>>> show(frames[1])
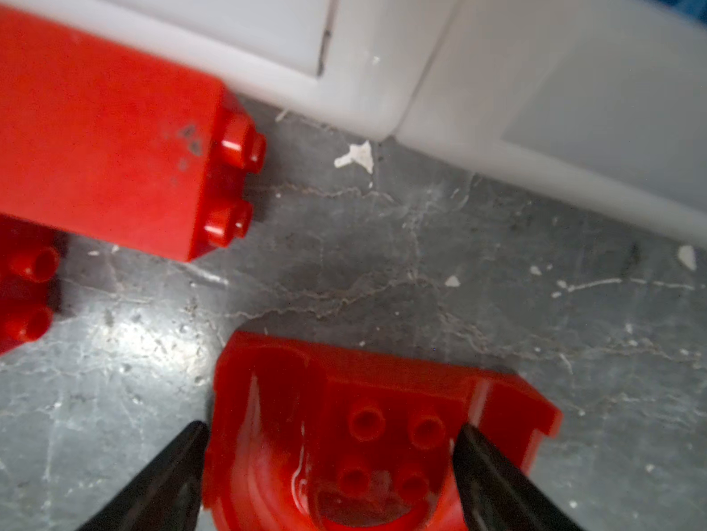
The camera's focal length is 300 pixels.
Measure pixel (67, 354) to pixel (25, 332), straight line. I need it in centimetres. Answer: 1.7 centimeters
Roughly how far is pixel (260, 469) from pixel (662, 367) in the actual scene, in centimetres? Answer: 13.9 centimeters
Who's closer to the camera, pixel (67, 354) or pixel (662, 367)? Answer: pixel (67, 354)
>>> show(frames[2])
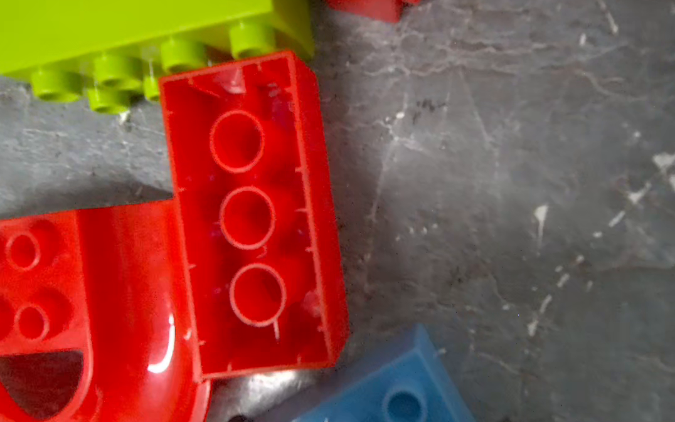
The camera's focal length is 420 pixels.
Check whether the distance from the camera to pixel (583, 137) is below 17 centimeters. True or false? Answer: true
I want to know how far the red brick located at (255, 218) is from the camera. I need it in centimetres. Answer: 9.9 centimeters
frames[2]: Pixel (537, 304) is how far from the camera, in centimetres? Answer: 10.3 centimeters
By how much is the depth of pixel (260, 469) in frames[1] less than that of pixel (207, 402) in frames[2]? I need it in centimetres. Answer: 2.1 centimeters
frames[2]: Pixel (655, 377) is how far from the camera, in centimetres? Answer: 9.7 centimeters
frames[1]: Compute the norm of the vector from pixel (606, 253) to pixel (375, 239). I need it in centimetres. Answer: 7.5 centimeters
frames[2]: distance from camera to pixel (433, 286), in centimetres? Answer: 10.8 centimeters
